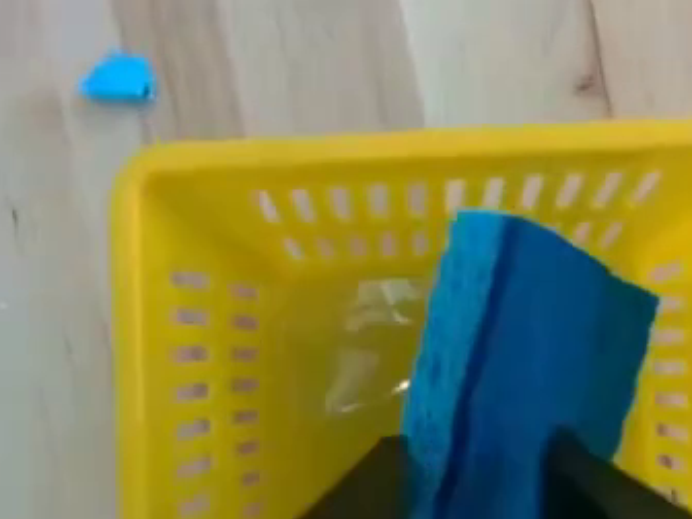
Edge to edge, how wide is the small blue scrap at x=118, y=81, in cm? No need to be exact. 2 cm.
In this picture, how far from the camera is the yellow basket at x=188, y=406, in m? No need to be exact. 0.13 m.
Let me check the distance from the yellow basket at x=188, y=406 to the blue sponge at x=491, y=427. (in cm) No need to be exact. 6 cm.
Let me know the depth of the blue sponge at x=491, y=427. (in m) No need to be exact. 0.10 m.
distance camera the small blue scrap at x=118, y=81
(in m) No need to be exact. 0.17 m.
